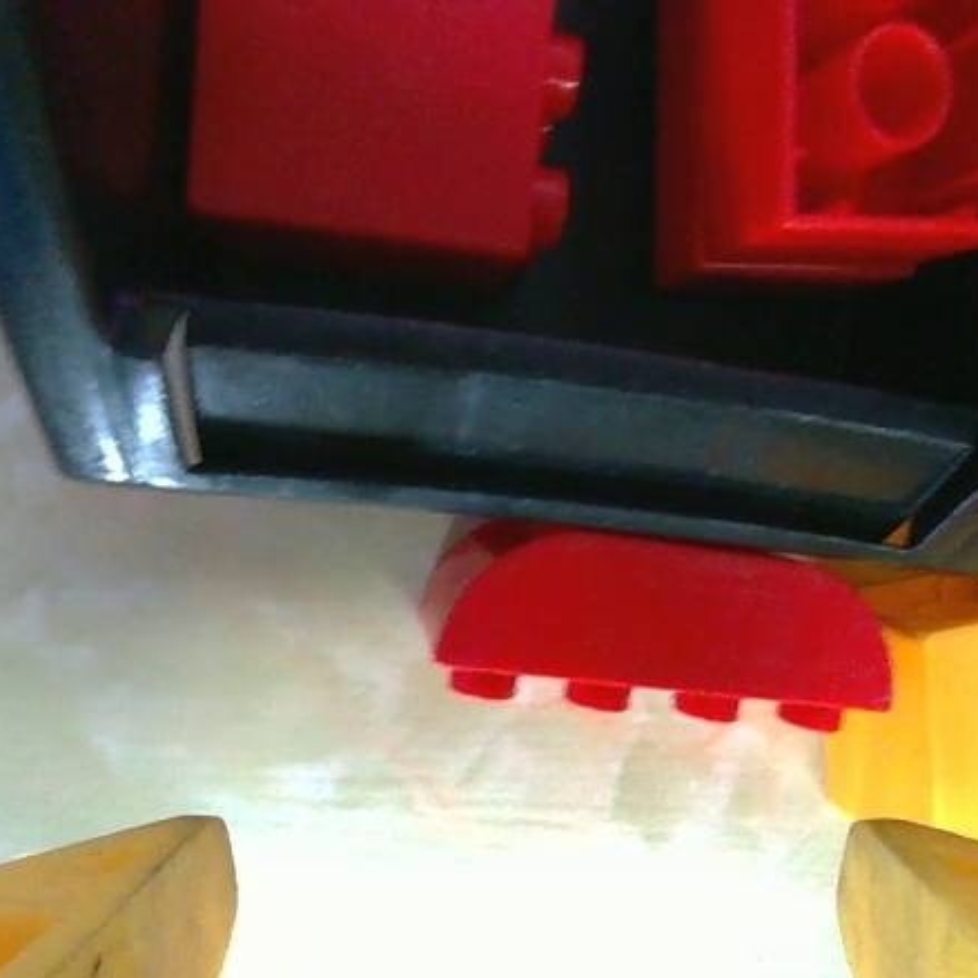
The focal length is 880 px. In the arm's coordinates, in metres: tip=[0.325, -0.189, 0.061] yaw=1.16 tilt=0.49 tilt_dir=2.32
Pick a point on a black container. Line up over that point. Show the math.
Black container: pixel (914, 422)
Spot straight below the gripper: (477, 699)
Offset right in the picture ≈ 0.044 m
Offset up in the picture ≈ 0.042 m
Picture right, in the arm's axes = (cos(yaw), sin(yaw)) = (cos(1.16), sin(1.16)) = (0.399, 0.917)
Picture up, in the arm's axes = (-sin(yaw), cos(yaw)) = (-0.917, 0.399)
Move = offset right · picture right + offset up · picture up = 0.044 · (0.399, 0.917) + 0.042 · (-0.917, 0.399) = (-0.021, 0.057) m
Target = tip + move = (0.325, -0.189) + (-0.021, 0.057) = (0.304, -0.132) m
Distance to move = √((-0.021)² + 0.057²) = 0.061 m
Lined up already (within 0.02 m)? 0.061 ≥ 0.02, so no
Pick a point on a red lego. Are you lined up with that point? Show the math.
Red lego: pixel (849, 139)
Spot straight below the gripper: (477, 699)
Offset right in the picture ≈ 0.034 m
Offset up in the picture ≈ 0.073 m
Picture right, in the arm's axes = (cos(yaw), sin(yaw)) = (cos(1.16), sin(1.16)) = (0.399, 0.917)
Picture up, in the arm's axes = (-sin(yaw), cos(yaw)) = (-0.917, 0.399)
Move = offset right · picture right + offset up · picture up = 0.034 · (0.399, 0.917) + 0.073 · (-0.917, 0.399) = (-0.053, 0.060) m
Target = tip + move = (0.325, -0.189) + (-0.053, 0.060) = (0.272, -0.129) m
Distance to move = √((-0.053)² + 0.060²) = 0.080 m
Lined up (within 0.02 m)? 0.080 ≥ 0.02, so no
